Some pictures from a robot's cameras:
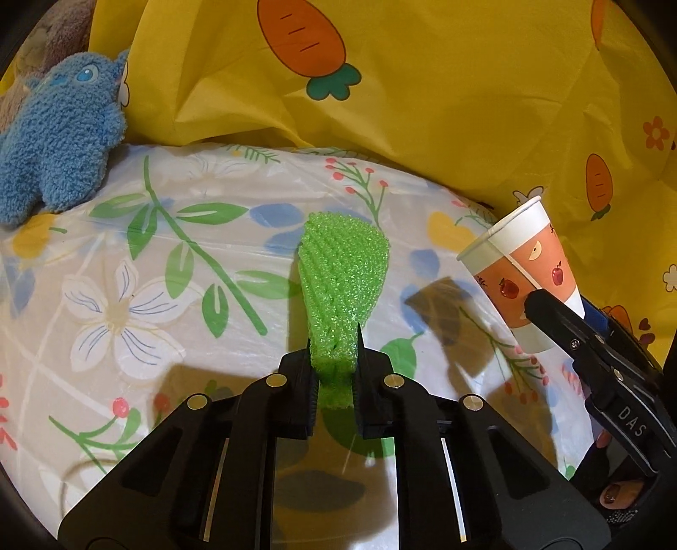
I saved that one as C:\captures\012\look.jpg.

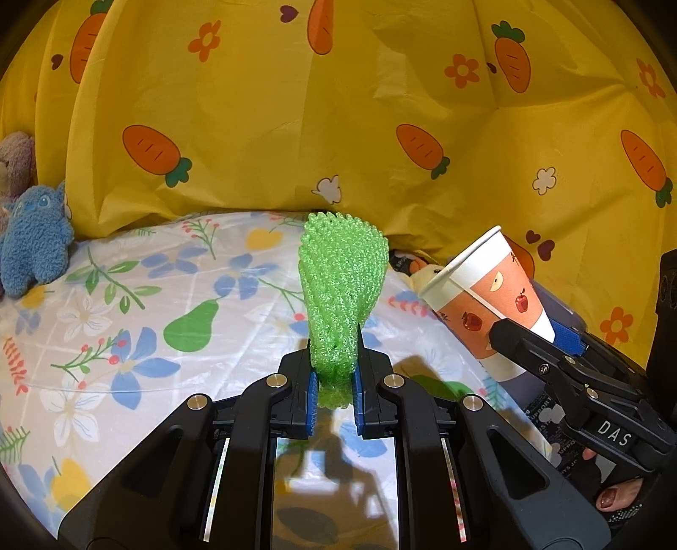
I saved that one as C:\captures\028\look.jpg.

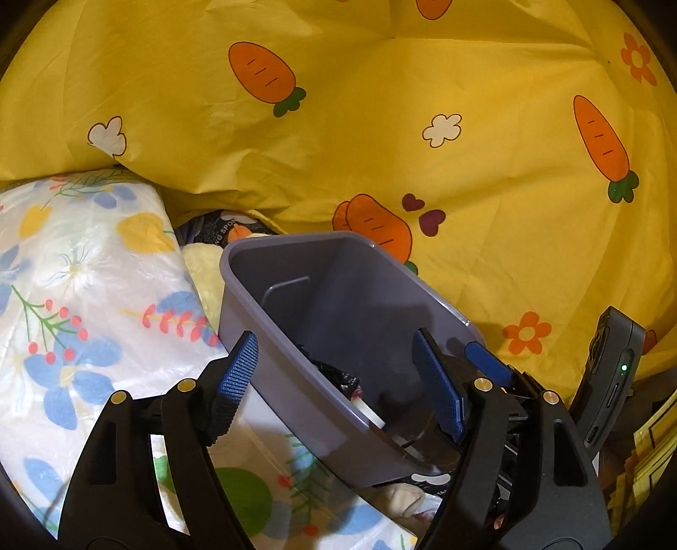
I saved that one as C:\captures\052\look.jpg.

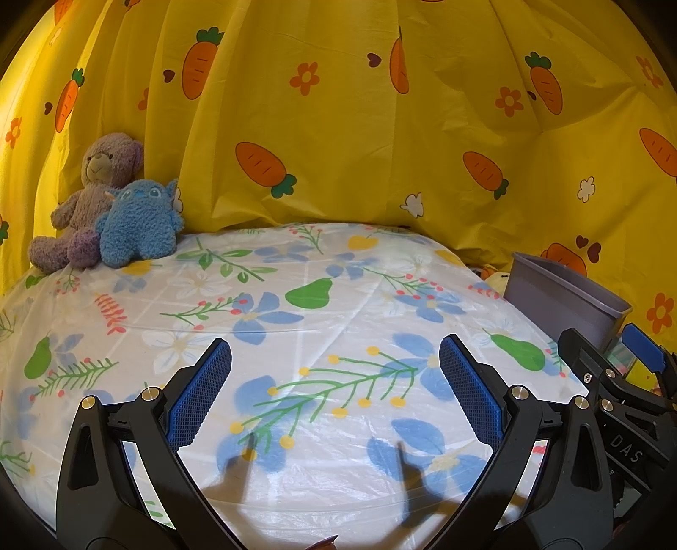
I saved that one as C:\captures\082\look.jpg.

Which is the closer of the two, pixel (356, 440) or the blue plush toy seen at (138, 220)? Pixel (356, 440).
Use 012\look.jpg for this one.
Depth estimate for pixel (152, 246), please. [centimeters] 15.3cm.
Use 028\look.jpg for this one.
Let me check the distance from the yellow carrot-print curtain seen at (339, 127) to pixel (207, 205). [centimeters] 28.6cm.
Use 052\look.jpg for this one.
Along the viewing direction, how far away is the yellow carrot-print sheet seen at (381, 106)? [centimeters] 38.0cm.
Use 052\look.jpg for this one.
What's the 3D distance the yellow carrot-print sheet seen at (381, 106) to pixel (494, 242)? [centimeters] 29.6cm.
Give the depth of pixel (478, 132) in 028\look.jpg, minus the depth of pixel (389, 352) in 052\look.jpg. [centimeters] 14.3cm.
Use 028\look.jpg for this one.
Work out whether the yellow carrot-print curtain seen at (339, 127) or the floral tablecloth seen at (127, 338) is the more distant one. The yellow carrot-print curtain.
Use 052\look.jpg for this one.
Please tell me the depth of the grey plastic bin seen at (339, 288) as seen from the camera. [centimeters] 37.4cm.
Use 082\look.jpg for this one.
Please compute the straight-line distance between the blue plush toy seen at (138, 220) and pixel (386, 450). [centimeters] 51.4cm.
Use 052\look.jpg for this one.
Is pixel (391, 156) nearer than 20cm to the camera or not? Nope.
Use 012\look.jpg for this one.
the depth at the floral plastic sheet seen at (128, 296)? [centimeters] 12.5cm.
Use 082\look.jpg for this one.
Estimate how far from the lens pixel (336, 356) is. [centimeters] 24.3cm.
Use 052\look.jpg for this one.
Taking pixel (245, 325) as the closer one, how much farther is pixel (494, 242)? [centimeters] 16.9cm.
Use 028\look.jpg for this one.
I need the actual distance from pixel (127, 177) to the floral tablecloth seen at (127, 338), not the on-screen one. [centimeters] 31.4cm.
